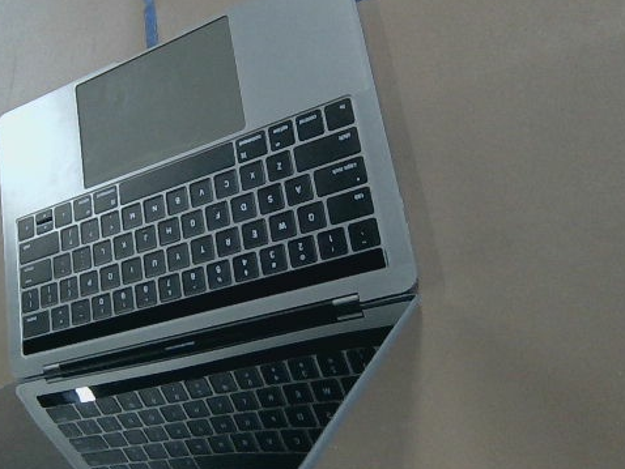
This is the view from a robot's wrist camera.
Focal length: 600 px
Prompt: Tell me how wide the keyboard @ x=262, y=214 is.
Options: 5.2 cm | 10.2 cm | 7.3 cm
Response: 10.2 cm

